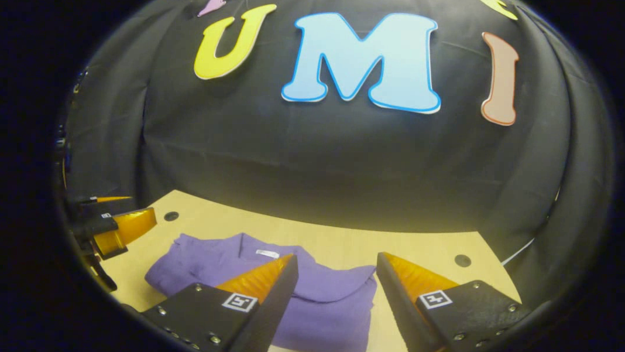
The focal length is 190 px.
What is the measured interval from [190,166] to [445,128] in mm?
767

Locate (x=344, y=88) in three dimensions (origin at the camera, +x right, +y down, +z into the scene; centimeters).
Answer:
(6.2, -20.6, 34.8)

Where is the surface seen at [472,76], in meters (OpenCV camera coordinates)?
(0.347, -0.255, 0.242)

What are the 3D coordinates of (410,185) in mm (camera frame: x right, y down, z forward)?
(223, 26, 387)

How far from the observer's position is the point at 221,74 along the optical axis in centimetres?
42.1

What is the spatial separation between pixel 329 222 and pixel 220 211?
0.340 metres

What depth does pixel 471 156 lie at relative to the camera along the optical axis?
318mm

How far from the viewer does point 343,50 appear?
1.049ft

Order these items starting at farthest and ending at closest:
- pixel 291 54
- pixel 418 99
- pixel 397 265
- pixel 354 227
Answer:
pixel 354 227
pixel 291 54
pixel 418 99
pixel 397 265

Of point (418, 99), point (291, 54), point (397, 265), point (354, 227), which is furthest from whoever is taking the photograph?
point (354, 227)

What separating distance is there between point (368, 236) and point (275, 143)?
0.349 m

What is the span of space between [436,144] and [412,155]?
0.063 meters

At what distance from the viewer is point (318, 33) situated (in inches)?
12.77

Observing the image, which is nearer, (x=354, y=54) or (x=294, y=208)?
(x=354, y=54)

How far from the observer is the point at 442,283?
0.072 meters

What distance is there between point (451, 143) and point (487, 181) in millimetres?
181

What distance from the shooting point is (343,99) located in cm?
35.8

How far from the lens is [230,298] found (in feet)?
0.224

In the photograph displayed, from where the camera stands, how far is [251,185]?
1.683 feet

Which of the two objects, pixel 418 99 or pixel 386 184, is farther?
pixel 386 184

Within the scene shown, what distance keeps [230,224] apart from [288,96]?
40.8cm

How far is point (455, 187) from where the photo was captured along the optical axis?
361 millimetres
